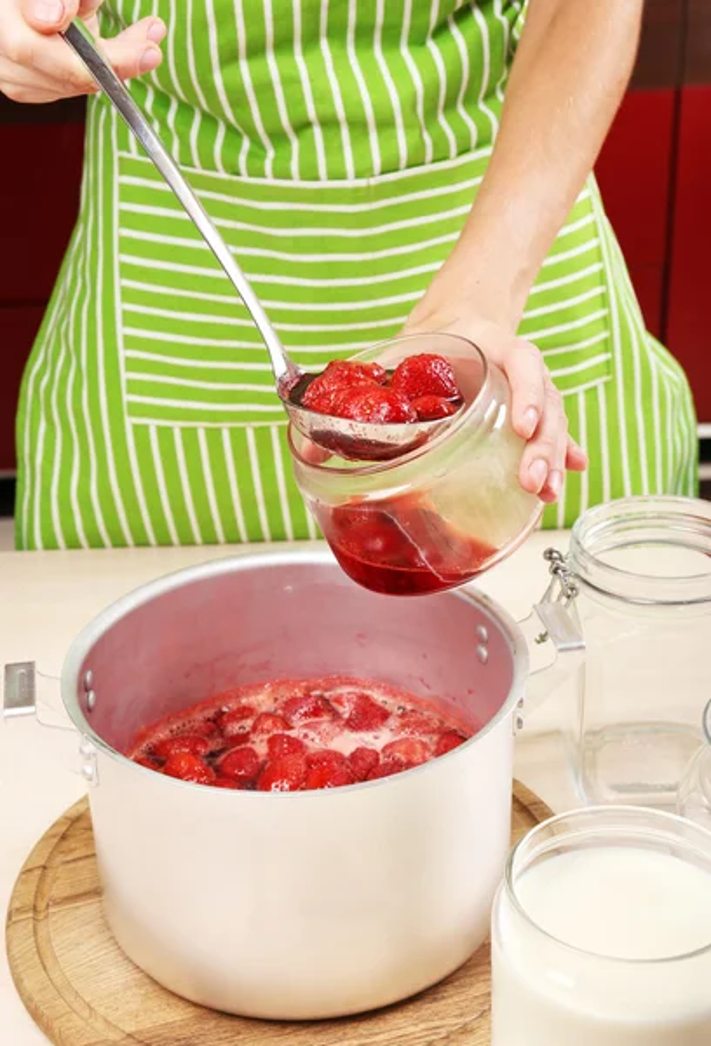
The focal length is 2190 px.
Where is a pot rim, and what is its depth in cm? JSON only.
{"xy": [260, 562], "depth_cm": 119.3}
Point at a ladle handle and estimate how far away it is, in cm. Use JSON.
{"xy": [180, 190], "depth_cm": 116.2}
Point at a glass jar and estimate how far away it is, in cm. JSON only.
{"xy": [426, 487], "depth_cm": 102.1}
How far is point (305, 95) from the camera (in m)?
1.49
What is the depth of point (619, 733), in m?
1.21
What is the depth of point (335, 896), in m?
1.00
